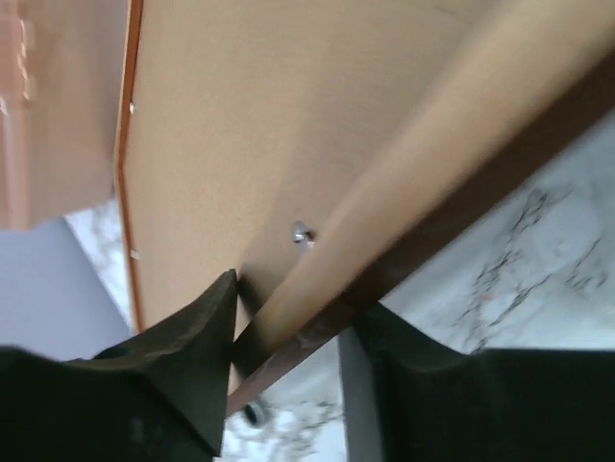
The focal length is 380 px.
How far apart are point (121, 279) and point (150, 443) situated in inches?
22.45

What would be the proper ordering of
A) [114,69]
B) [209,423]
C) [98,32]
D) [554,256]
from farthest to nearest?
[114,69], [98,32], [554,256], [209,423]

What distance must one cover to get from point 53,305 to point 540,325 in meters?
0.692

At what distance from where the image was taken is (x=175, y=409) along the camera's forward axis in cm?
6.3

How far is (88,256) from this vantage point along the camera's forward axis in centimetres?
63.6

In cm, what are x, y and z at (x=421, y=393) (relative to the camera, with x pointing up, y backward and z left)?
(-2.0, -4.7, -1.4)

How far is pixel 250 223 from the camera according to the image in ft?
0.505

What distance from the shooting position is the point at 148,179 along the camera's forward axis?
28.4cm

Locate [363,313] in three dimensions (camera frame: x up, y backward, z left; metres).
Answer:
(-0.020, -0.098, -0.014)

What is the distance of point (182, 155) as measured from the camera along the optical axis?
22.0cm

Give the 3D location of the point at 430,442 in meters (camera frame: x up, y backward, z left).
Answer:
(-0.025, -0.046, -0.015)

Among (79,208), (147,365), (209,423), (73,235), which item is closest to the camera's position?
(147,365)

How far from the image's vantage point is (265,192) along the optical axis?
144mm

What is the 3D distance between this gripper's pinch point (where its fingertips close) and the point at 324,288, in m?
0.060

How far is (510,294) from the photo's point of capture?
217mm

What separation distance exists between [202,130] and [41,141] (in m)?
0.296

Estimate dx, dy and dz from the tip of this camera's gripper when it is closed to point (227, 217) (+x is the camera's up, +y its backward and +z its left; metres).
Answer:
(0.027, -0.022, 0.031)

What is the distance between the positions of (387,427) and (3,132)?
44.6 centimetres

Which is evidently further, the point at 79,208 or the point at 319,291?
the point at 79,208

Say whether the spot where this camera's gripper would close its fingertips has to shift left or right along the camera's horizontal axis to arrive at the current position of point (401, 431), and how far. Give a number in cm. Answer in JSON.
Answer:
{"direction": "right", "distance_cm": 2.0}

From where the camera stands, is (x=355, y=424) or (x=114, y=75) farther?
(x=114, y=75)

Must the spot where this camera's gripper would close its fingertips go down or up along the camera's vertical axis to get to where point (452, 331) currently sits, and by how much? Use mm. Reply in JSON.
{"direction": "down", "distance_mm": 44}

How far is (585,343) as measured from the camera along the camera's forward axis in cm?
19.9

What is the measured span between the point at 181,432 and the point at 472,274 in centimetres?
20.4

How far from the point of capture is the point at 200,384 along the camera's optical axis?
3.06 inches

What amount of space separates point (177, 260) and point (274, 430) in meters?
0.266

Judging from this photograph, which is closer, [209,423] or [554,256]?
[209,423]
